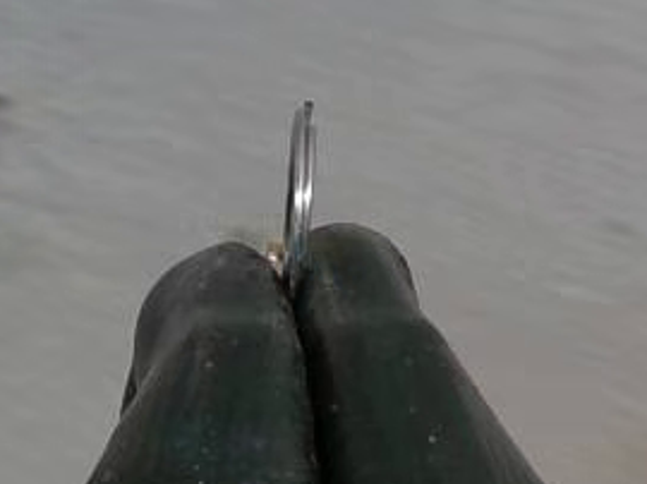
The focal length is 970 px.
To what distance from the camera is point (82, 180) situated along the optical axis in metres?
0.171

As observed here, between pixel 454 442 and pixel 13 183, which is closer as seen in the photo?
pixel 454 442

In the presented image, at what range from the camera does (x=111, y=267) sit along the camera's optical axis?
17.9 centimetres

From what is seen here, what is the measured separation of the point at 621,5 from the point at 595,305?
5.7 cm

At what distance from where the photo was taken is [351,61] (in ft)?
0.533

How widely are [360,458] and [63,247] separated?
0.405 ft

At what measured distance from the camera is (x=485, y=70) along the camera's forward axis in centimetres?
16.5

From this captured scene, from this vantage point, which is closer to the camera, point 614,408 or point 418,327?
point 418,327

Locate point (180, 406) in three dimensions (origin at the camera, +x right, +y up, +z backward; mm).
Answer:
(-10, -11, -66)

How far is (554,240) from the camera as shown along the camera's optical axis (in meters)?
0.181

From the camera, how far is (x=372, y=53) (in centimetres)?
16.2

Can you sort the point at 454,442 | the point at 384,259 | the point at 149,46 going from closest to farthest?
1. the point at 454,442
2. the point at 384,259
3. the point at 149,46

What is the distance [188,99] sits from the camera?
16.4 centimetres

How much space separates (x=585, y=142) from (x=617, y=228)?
0.73 inches

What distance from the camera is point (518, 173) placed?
174 mm

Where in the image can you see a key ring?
(295,188)

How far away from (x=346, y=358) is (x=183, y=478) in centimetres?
1.8

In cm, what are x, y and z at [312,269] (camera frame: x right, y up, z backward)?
(-0.1, -0.3, -9.2)
